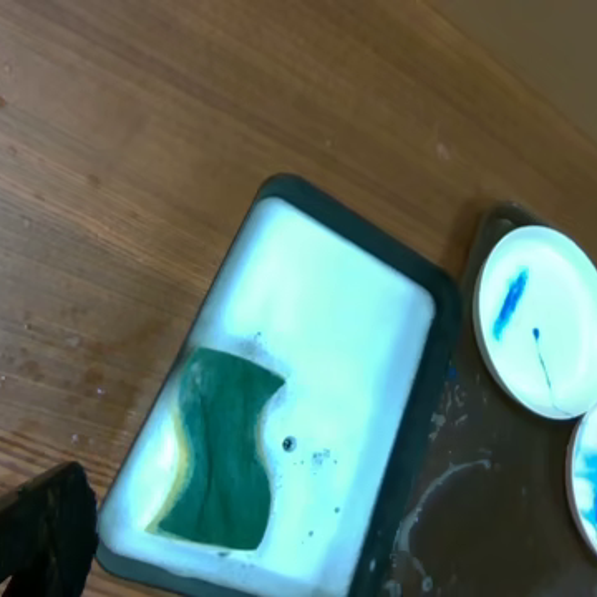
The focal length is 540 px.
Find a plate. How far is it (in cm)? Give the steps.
Position in the image: (541, 299)
Endpoints: (545, 228), (545, 417)
Size in pixels = 417 - 228 = 189 px
True size: about 18.4 cm
Depth = focal length * true size / size in pixels = 540 * 18.4 / 189 = 52.6 cm
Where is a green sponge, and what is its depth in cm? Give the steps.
Position in the image: (218, 504)
Endpoints: (205, 543), (241, 359)
Size in pixels = sqrt((241 - 205)^2 + (543 - 359)^2) = 187 px
True size: about 11.8 cm
Depth = focal length * true size / size in pixels = 540 * 11.8 / 187 = 34.1 cm
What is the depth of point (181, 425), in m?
0.34
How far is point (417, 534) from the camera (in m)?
0.42
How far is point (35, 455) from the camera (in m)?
0.31
